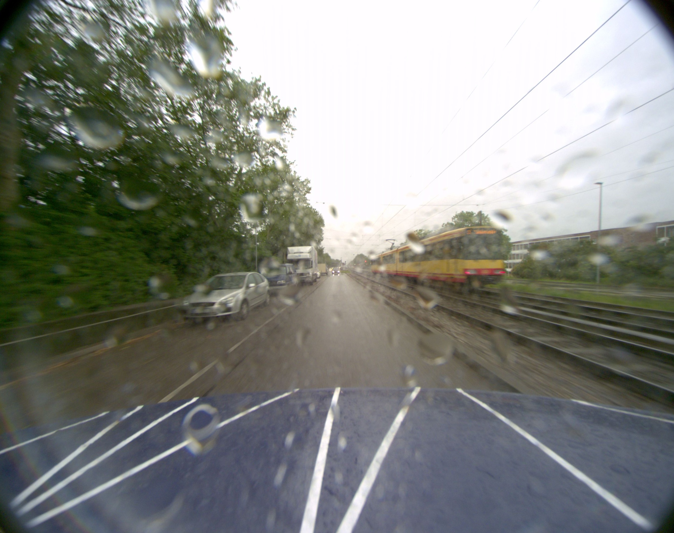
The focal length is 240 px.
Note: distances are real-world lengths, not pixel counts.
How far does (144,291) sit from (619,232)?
112840 mm

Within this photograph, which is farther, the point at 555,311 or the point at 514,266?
the point at 514,266

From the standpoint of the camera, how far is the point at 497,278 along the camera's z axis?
10.7 m

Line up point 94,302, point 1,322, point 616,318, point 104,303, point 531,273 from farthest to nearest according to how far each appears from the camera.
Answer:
point 531,273 → point 104,303 → point 94,302 → point 616,318 → point 1,322

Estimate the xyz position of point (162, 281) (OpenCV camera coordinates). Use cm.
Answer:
(-835, 57, 1123)

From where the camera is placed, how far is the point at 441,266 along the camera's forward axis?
14.2 meters

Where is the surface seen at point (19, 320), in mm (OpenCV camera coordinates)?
(-8120, 1314, 6035)

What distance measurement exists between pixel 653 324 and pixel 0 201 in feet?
58.8

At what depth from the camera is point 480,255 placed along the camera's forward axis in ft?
38.9

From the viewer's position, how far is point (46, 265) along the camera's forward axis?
21.8 feet

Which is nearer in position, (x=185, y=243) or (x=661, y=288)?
(x=185, y=243)

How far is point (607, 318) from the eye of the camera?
7.21 metres

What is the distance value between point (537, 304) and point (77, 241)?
17.1 meters

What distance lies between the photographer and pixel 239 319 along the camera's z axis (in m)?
7.06

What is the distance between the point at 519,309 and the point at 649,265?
23.5 metres

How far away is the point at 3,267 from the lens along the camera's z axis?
6.12 metres

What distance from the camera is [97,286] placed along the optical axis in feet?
26.7

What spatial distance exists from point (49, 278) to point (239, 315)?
225 inches

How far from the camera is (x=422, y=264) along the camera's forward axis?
17380 millimetres

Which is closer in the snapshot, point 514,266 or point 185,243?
point 514,266

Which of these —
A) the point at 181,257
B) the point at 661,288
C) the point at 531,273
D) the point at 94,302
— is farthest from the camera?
the point at 531,273

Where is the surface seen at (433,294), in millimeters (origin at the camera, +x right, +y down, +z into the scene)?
(5019, 1348, 12448)

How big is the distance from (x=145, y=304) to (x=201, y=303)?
19.1 feet
